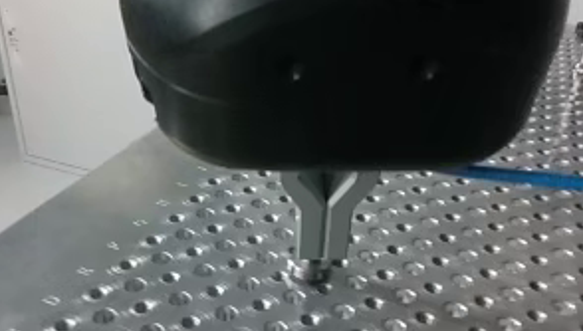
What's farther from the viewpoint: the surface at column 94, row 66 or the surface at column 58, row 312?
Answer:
Between the surface at column 94, row 66 and the surface at column 58, row 312, the greater distance from the camera belongs to the surface at column 94, row 66.
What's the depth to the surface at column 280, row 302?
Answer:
The depth of the surface at column 280, row 302 is 9.2 in.
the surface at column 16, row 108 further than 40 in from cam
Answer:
Yep
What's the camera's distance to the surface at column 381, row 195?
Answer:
As far as I can tell, the surface at column 381, row 195 is 12.4 in from the camera.
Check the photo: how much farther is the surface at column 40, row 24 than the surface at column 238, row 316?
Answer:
Along the optical axis, the surface at column 40, row 24 lies beyond the surface at column 238, row 316 by 50.2 in.
